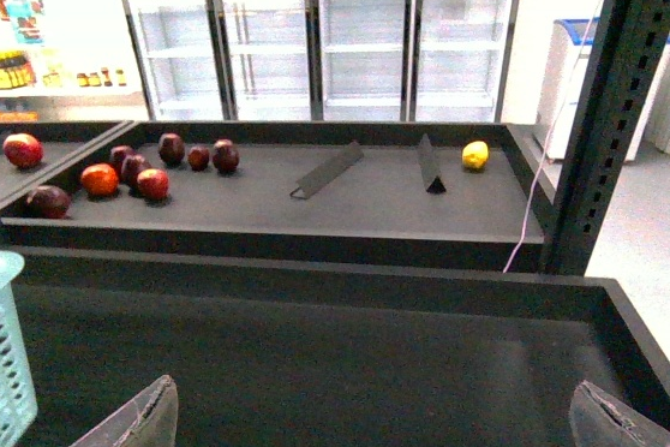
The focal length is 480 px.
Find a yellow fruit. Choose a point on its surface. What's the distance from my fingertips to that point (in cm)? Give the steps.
Where the fingertips would meet: pixel (371, 396), depth ≈ 10.0 cm
Yellow fruit: pixel (476, 154), depth ≈ 128.0 cm
Forward = object depth - fingertip depth = 128.0 - 10.0 = 118.0 cm
Right of the fingertips ≈ 37.3 cm
Down from the fingertips ≈ -38.5 cm
Total distance = sqrt(forward^2 + right^2 + down^2) = sqrt(118.0^2 + 37.3^2 + (-38.5)^2) = 129.6 cm
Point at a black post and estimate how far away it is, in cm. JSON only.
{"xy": [610, 129], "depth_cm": 62.4}
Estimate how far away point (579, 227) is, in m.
0.719
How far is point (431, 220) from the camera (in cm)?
104.6
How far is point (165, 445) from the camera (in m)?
0.092
